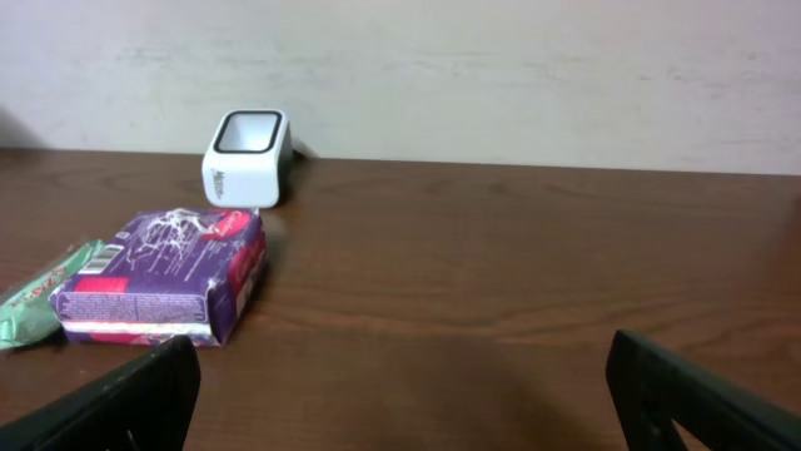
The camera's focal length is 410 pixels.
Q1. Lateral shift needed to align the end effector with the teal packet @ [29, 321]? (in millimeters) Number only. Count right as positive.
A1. -258

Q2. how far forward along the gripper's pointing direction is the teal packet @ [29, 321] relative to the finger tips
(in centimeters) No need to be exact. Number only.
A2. 15

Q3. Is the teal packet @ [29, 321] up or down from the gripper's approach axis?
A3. down

